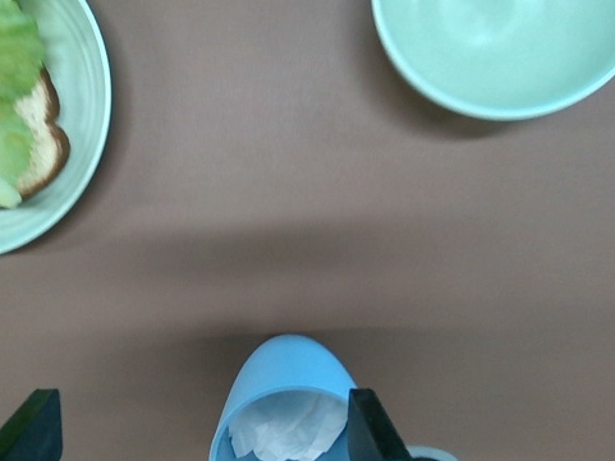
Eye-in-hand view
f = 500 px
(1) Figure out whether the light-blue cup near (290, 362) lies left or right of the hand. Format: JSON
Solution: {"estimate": "right"}
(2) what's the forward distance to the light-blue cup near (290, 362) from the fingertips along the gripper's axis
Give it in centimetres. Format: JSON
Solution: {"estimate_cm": 8.8}
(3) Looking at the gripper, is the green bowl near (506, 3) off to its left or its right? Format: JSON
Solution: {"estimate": "right"}
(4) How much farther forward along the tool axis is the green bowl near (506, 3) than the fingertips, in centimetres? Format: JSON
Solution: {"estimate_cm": 12.8}
